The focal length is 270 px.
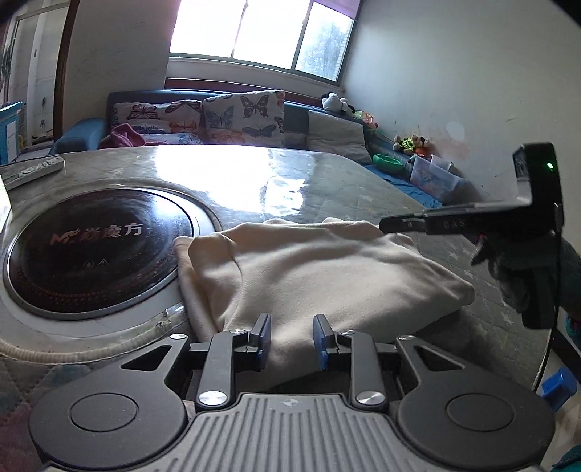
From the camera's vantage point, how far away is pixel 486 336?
24.5cm

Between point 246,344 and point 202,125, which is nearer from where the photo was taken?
point 246,344

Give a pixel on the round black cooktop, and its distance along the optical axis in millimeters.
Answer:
[98,250], 227 millimeters

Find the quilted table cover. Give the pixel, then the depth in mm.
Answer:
(254, 174), 464 mm

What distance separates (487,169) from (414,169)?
0.640 m

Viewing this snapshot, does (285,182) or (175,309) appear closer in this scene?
(175,309)

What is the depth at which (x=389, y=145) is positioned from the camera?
226.8 centimetres

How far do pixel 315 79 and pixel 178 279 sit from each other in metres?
3.239

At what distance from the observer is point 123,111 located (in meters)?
1.299

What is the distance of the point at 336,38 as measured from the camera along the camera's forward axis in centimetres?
245.7

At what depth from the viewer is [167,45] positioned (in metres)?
1.321

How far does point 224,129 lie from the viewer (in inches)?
66.61

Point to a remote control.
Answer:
[32,170]

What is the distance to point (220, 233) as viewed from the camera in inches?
9.16

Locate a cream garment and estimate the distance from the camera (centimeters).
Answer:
(308,268), 22.7 centimeters

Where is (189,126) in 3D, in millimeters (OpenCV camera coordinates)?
(-685, -860, 1565)

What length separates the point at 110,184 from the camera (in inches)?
13.21

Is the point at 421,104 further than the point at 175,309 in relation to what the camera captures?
Yes

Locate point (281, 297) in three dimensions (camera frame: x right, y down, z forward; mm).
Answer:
(-8, 30, 191)

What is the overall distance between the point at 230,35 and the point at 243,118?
1.309 metres

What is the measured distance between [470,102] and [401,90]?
0.781m
